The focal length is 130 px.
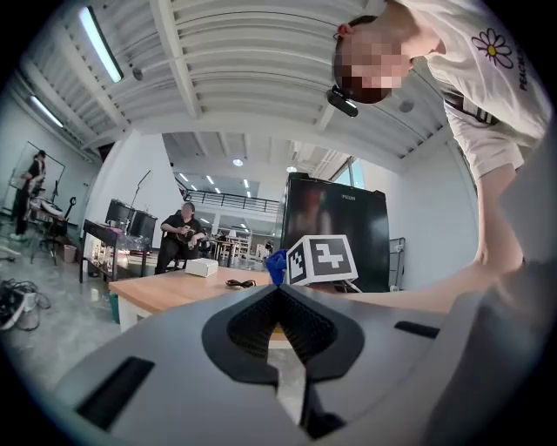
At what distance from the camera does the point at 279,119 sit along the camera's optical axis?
168.8 cm

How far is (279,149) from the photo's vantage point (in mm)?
5189

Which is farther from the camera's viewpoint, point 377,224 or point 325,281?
point 377,224

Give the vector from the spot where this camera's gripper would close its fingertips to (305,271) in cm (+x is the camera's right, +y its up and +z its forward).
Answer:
(2.8, -1.0, 4.8)

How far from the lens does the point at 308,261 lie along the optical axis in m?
0.160

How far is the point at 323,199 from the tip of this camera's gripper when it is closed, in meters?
0.347

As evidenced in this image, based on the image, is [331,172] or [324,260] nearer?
[324,260]

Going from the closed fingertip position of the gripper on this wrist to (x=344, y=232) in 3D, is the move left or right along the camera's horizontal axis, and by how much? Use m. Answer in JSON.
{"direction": "right", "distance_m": 0.202}

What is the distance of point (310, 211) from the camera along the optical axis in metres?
0.391

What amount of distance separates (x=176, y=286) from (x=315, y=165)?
6.588m

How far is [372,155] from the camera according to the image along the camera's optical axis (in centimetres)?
186.1

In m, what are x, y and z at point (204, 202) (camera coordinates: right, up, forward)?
(-3.602, 0.912, 5.954)

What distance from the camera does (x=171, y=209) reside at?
3803mm

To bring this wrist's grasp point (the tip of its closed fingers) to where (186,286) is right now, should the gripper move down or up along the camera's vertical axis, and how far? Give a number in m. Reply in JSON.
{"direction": "down", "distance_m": 0.247}

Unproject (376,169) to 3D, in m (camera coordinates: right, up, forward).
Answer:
(2.514, 1.310, 2.740)

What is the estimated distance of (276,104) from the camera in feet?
4.887

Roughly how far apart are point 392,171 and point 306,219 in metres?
2.946

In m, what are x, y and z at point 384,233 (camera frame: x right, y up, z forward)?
(0.396, -0.045, 0.406)

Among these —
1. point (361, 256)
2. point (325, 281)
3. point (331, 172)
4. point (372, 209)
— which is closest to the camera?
point (325, 281)

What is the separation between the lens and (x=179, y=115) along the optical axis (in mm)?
1488

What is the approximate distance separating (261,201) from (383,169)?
487.2cm

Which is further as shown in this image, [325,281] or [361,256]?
[361,256]

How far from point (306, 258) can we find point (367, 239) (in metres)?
0.350

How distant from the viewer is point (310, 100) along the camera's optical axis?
4.488 ft

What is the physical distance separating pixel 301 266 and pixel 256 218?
19.210 ft

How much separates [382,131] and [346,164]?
3.572 meters

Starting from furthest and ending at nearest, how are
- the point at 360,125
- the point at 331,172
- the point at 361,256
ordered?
the point at 331,172 → the point at 360,125 → the point at 361,256
